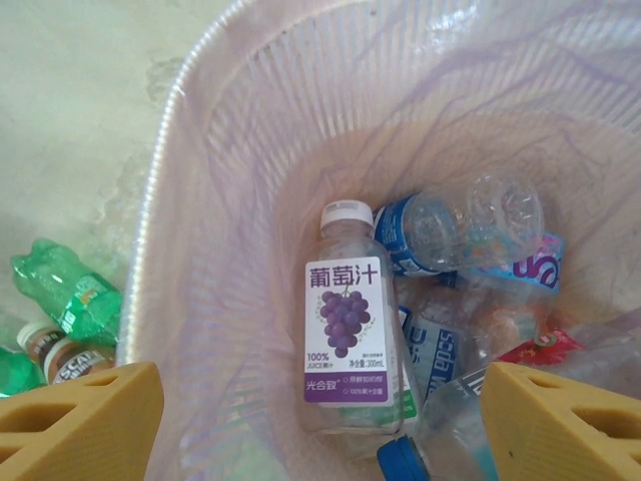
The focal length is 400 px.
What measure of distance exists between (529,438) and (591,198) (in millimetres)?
256

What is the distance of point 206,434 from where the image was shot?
142 millimetres

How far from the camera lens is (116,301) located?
40.4 cm

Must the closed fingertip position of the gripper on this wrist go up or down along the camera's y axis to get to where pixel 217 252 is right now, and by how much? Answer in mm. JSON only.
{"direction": "up", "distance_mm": 28}

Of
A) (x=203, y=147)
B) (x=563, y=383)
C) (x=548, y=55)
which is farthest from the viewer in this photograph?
(x=548, y=55)

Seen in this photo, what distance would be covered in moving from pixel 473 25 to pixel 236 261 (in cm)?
15.1

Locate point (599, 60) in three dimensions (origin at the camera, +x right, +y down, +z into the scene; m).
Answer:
(0.132, -0.083, 0.184)

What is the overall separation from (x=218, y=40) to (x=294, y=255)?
6.18 inches

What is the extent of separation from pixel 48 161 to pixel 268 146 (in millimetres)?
448

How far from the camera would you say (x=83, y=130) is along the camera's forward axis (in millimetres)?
516

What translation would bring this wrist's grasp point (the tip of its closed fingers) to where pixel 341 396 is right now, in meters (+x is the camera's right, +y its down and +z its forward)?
(0.013, 0.063, 0.146)

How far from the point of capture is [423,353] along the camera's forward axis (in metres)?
0.327

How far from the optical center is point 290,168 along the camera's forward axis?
234mm

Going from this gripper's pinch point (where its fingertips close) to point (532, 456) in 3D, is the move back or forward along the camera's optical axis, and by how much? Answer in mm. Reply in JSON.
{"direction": "back", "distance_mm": 21}

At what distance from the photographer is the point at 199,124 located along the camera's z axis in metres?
0.152

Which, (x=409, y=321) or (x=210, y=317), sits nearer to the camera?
(x=210, y=317)

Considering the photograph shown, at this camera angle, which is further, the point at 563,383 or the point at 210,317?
the point at 210,317

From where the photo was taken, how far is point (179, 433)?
129 millimetres

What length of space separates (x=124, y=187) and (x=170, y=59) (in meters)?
0.192

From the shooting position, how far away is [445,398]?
25.5 cm

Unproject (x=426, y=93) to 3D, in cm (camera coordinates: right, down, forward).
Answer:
(6.0, -8.0, 21.8)

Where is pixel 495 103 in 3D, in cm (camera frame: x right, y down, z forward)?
(10.1, -7.7, 22.4)

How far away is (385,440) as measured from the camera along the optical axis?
0.259 m

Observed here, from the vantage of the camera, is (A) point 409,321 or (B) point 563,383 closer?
(B) point 563,383

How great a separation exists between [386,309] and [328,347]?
0.045m

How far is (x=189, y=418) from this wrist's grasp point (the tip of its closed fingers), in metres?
0.067

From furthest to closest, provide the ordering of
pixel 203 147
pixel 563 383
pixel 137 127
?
pixel 137 127, pixel 203 147, pixel 563 383
